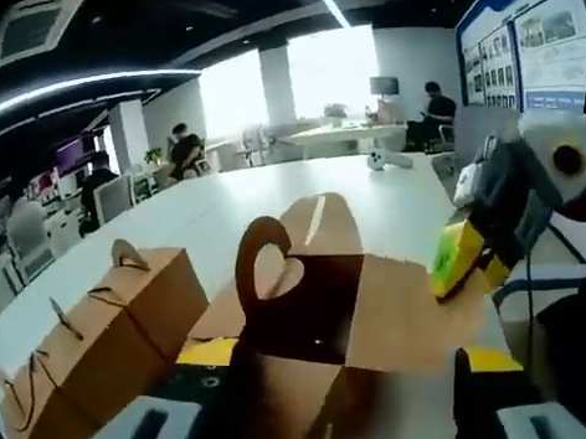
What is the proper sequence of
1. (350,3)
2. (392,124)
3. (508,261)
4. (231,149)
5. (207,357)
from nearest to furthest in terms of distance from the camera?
(207,357)
(508,261)
(392,124)
(350,3)
(231,149)

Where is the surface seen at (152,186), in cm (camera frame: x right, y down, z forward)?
(-235.7, -54.3, 387.1)

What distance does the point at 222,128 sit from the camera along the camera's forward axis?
4957 mm

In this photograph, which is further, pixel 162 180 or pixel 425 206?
pixel 162 180

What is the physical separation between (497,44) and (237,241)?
9.538 ft

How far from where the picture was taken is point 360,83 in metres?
3.953

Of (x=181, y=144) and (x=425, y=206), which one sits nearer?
(x=425, y=206)

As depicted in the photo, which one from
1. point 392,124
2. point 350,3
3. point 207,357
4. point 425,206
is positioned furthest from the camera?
point 350,3

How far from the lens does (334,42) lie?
3.786 m

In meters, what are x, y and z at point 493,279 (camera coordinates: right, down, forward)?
(0.122, 0.038, 0.124)

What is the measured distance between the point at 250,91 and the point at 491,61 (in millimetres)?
4038

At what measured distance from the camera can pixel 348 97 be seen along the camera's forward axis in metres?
4.118

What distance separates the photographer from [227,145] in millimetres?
4745

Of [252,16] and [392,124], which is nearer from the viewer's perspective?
[392,124]

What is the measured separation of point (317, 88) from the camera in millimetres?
4222

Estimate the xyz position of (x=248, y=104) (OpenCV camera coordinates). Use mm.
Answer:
(-919, -2175, 4658)

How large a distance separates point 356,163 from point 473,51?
3.151m

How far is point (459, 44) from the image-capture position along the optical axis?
2662 mm

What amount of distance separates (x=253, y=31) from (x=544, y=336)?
4822mm

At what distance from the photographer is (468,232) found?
0.415 feet

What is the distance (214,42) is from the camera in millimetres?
3623

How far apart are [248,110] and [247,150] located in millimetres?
811

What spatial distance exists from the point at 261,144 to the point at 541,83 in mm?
4334
